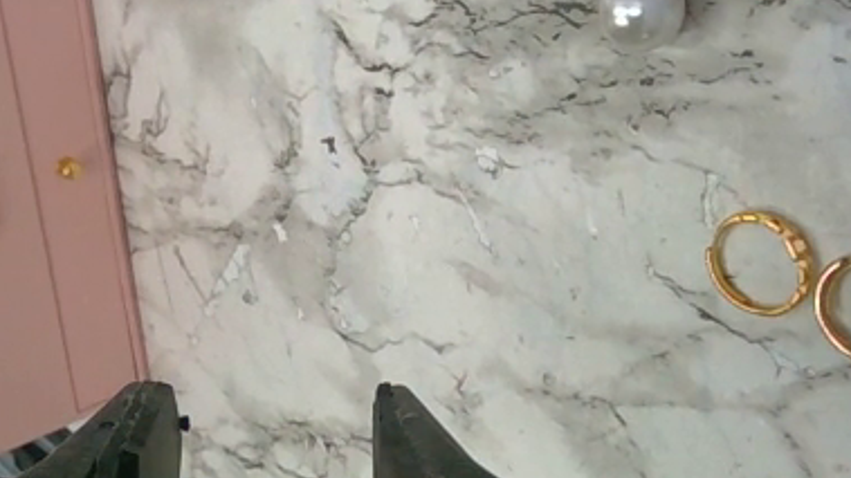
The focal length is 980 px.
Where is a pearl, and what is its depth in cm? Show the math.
Position in the image: (641, 3)
Opposite edges: (600, 8), (683, 8)
Apparent size = 683 - 600 = 83 px
True size ≈ 1.5 cm
Depth = focal length × true size / apparent size = 980 × 1.5 / 83 = 17.7 cm
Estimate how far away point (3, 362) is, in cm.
40.0
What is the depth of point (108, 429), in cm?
11.8
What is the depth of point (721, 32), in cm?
17.9
